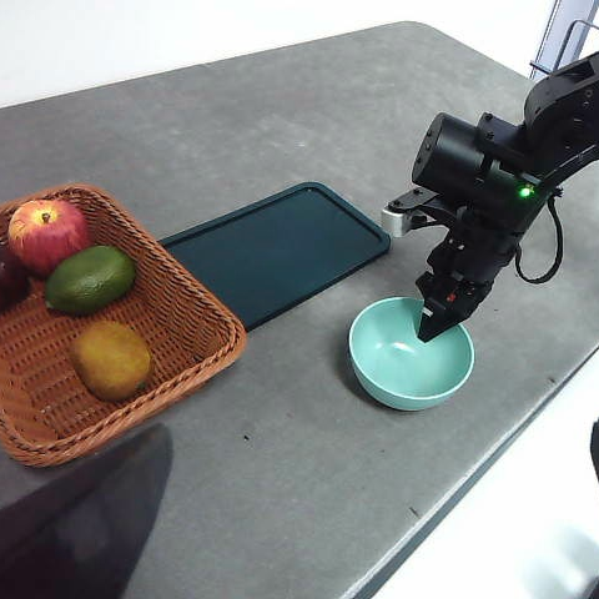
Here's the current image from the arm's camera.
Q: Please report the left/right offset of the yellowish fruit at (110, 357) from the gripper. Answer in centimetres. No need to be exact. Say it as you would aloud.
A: Left: twenty-three centimetres
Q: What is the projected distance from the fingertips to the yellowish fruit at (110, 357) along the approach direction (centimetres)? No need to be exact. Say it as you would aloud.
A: Thirty-two centimetres
